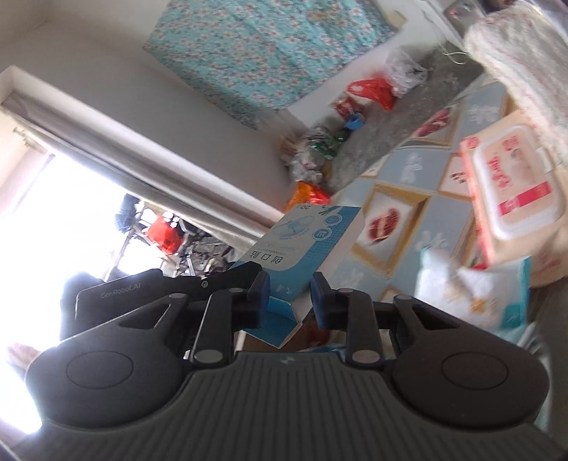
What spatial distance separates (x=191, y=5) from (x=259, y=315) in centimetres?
196.7

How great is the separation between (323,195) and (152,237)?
69.07 inches

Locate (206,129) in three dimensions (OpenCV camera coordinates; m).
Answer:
(-0.557, -0.719, 1.759)

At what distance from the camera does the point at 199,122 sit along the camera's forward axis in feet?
5.696

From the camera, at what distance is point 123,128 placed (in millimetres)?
1402

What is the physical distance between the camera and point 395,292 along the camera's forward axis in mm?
317

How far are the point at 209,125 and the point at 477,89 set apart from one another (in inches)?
71.01

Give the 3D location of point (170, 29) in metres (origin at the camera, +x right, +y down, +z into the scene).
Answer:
(-0.818, -1.412, 1.367)

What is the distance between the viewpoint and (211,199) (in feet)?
6.069

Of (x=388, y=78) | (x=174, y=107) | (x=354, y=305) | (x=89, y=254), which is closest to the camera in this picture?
(x=354, y=305)

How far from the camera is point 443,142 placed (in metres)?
0.323

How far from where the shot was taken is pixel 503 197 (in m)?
0.177

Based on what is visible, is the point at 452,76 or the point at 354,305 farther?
the point at 452,76

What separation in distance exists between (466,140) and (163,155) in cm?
171.6

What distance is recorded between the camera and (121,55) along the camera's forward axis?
1.482 metres

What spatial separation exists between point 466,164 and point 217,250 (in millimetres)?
2311

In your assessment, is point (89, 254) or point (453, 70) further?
point (89, 254)

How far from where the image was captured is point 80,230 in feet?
7.706

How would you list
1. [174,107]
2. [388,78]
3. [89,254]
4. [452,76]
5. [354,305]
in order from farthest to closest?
[89,254] → [174,107] → [388,78] → [452,76] → [354,305]

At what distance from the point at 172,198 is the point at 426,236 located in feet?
5.820

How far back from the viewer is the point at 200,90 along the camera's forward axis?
5.849 feet

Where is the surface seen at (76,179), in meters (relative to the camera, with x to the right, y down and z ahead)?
(-2.475, -0.576, 2.429)

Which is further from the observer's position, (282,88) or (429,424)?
(282,88)
